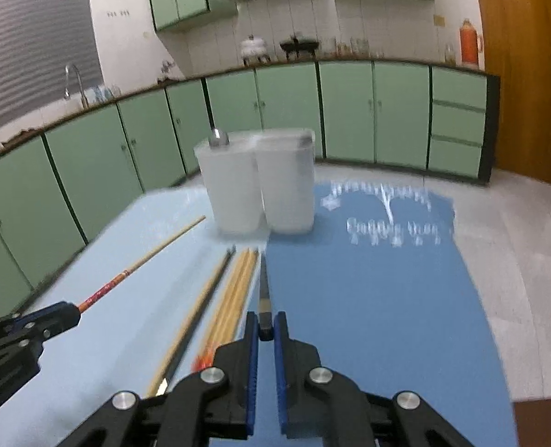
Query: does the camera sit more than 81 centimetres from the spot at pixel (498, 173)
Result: yes
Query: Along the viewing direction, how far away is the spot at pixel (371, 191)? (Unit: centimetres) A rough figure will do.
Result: 46
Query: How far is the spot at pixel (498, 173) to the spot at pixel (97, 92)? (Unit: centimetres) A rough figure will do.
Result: 322
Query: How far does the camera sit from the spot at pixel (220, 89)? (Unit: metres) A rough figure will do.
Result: 2.04
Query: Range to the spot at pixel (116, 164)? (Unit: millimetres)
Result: 1469
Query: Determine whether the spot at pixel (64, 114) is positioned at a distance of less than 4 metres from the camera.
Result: yes
